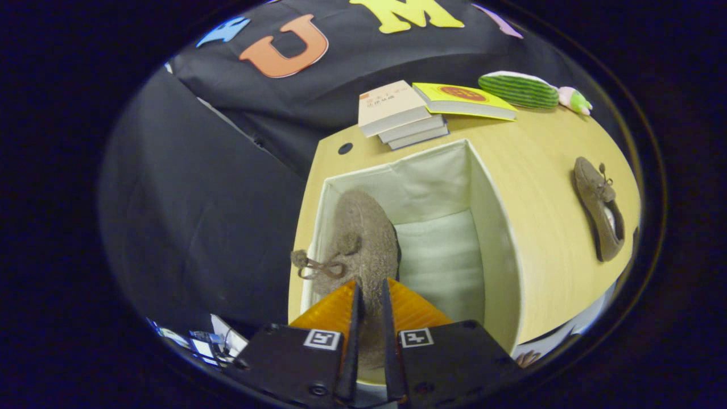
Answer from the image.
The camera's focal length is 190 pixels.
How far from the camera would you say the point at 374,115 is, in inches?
16 inches
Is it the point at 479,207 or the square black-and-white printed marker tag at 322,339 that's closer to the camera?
the square black-and-white printed marker tag at 322,339
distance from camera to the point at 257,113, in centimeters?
63 centimeters
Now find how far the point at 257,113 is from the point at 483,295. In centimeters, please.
99 centimeters
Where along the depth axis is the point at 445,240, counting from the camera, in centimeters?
29 centimeters
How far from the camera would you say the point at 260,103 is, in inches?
23 inches
